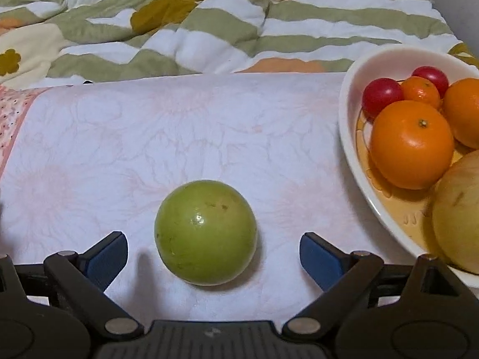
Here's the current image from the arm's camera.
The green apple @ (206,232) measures 4.9 cm across.
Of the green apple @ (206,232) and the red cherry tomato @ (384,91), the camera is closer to the green apple.
